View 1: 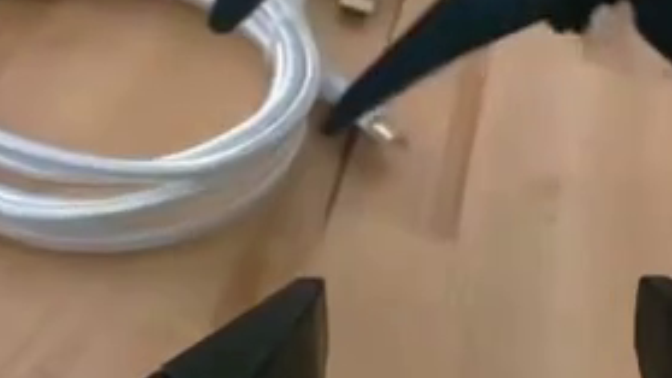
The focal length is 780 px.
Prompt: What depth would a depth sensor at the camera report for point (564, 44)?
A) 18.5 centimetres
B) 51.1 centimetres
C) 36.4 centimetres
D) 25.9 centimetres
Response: C

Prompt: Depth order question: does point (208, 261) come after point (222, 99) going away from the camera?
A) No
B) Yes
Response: A

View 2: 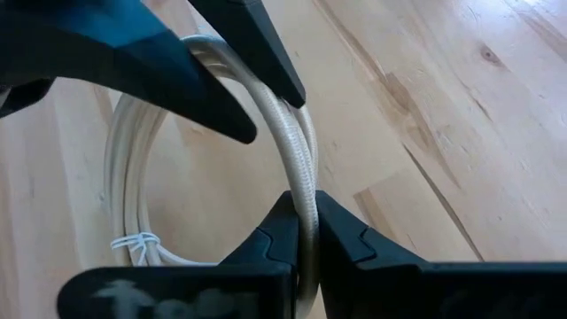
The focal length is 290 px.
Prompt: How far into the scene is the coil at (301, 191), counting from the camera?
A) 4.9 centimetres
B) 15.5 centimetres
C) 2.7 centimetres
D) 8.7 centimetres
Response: D

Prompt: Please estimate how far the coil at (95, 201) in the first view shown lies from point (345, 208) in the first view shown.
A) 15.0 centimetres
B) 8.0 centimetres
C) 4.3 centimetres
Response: B

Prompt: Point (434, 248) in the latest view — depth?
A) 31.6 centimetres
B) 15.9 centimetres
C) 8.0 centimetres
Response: B

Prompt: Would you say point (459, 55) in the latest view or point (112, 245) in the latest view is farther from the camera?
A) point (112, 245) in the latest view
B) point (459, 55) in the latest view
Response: B

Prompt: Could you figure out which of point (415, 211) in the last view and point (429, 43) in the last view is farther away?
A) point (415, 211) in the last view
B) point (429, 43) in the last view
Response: B

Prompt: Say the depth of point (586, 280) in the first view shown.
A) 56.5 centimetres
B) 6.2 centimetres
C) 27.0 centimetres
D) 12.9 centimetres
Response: C

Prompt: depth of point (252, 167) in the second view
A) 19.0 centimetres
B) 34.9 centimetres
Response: A

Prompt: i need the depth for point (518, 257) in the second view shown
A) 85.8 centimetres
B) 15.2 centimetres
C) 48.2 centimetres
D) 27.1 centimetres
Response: B

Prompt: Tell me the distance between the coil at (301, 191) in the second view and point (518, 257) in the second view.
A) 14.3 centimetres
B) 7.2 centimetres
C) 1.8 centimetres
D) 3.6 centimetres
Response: A

